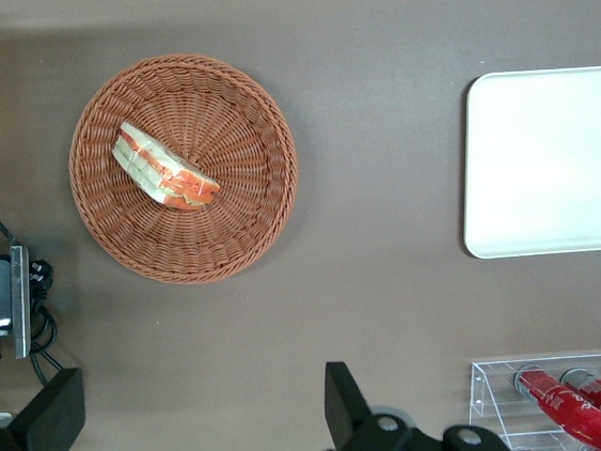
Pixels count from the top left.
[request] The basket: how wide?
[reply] 29.2 cm
